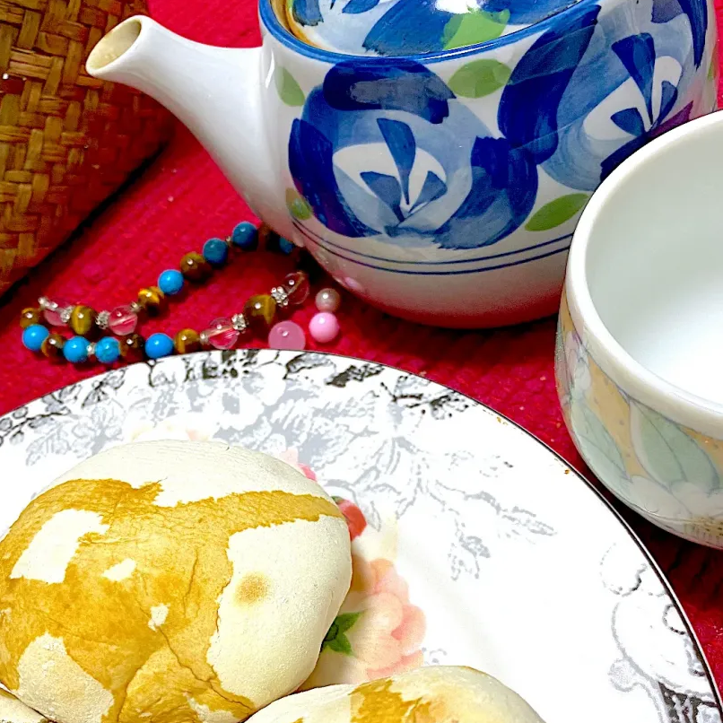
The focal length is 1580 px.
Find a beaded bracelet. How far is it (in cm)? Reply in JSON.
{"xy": [172, 287], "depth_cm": 41.9}
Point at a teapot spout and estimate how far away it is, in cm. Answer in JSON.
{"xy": [201, 101], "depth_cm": 35.5}
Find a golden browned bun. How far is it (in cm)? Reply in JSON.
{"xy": [165, 592], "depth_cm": 29.8}
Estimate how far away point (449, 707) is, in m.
0.27
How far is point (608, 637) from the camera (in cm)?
30.1
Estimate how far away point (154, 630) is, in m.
0.30
